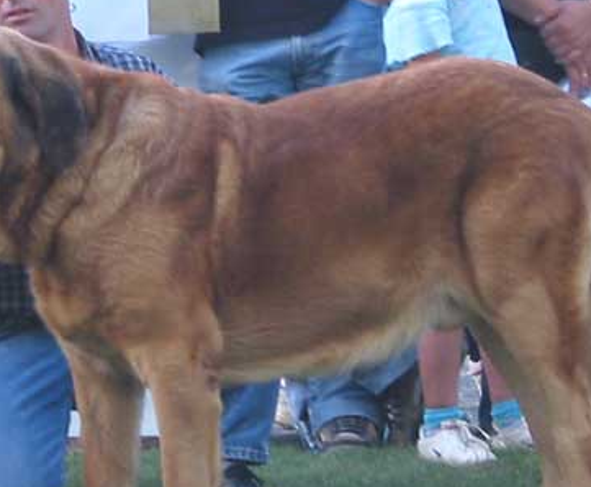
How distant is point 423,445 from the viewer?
1343 cm

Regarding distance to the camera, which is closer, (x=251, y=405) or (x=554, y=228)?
(x=554, y=228)

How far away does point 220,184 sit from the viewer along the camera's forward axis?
9.70m

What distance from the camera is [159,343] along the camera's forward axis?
9.53 meters

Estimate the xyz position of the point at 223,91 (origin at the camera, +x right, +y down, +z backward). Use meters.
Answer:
(-0.25, -0.54, -13.37)

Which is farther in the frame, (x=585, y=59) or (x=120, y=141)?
(x=585, y=59)

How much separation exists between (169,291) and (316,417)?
496 cm

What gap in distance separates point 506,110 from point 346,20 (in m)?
3.36

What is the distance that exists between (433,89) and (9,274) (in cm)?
196

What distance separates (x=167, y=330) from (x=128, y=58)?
239cm

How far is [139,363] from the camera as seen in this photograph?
9.61 metres

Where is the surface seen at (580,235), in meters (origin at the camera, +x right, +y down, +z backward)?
(0.75, -0.02, -9.99)

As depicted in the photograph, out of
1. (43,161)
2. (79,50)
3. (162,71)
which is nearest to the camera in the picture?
(43,161)

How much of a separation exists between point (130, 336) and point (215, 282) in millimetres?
311

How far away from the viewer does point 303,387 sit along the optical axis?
14.7m

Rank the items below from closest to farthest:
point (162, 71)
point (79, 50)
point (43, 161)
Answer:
point (43, 161) < point (79, 50) < point (162, 71)

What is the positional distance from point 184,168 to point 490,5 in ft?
10.6

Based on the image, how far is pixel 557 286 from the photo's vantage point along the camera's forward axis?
393 inches

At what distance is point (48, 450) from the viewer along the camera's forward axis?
11630mm

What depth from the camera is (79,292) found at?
9.63m

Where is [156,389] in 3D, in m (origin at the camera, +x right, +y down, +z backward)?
(-0.35, 0.37, -9.56)

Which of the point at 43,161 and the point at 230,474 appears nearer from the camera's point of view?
the point at 43,161

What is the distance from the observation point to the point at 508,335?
398 inches
